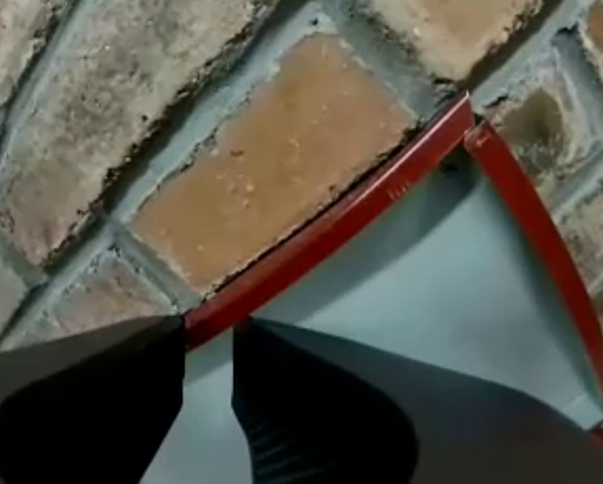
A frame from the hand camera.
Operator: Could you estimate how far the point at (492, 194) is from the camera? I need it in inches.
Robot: approx. 4.3 in
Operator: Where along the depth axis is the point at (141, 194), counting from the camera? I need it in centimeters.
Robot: approx. 11.0 cm
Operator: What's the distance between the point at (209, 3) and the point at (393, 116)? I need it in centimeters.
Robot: approx. 6.9 cm
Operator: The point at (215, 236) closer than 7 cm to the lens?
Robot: no
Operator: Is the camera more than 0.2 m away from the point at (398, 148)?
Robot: no
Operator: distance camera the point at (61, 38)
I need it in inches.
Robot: approx. 3.0 in
